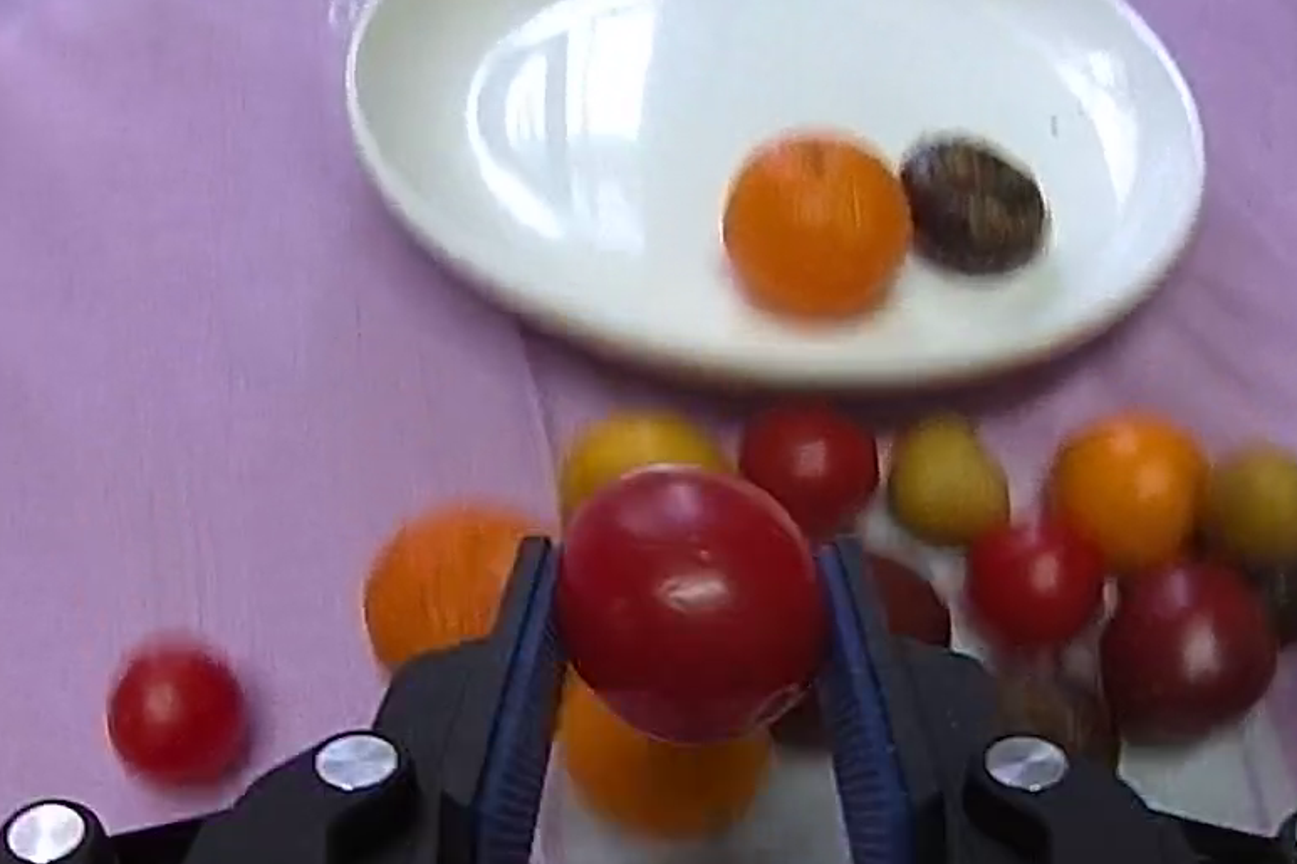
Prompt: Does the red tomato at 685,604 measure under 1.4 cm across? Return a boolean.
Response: False

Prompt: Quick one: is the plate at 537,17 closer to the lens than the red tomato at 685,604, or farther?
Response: farther

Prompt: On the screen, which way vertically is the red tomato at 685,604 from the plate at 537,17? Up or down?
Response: down

